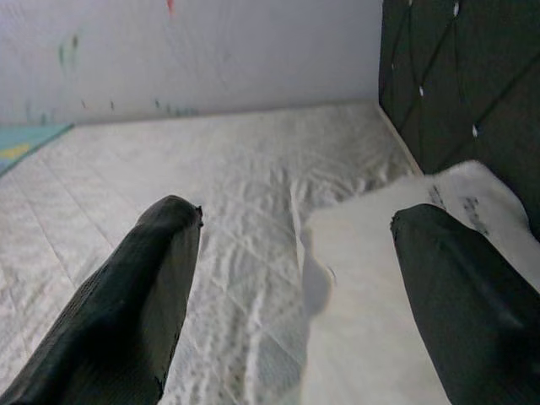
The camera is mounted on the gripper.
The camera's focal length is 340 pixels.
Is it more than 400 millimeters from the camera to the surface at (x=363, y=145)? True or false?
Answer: true
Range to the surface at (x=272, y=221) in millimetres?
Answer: 745
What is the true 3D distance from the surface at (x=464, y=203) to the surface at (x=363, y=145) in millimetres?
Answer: 543
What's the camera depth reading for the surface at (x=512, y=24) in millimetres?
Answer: 463
